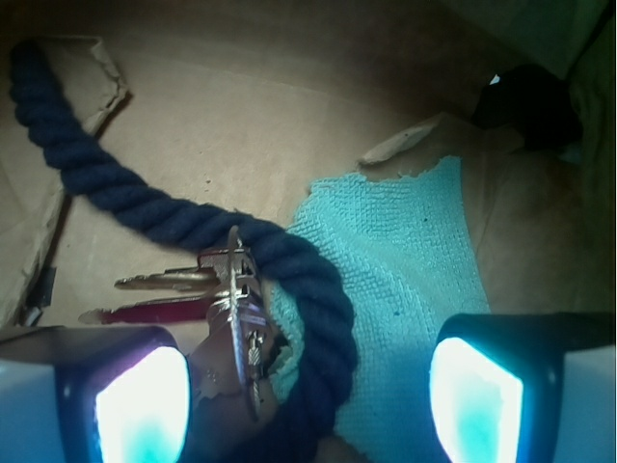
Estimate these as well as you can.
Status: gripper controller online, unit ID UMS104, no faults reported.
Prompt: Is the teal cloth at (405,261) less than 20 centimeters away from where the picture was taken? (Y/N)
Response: Y.

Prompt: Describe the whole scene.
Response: A thick, twisted dark blue rope curves across a brown cardboard surface, passing over the edge of a teal textured cloth. A shiny metal item with thin prongs lies beside the rope, and a dark object sits in the shadows at the upper right. Two brightly lit gripper fingers show at the bottom of the view.

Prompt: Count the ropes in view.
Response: There is one rope.

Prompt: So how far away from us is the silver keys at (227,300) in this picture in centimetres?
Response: ~10.4 centimeters.

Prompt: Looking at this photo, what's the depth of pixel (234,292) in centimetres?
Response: ~10.3 centimeters.

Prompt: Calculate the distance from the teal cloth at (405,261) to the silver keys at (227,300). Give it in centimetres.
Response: ~6.3 centimeters.

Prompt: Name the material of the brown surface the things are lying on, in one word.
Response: Cardboard

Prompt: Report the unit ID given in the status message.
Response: The unit ID is UMS104.

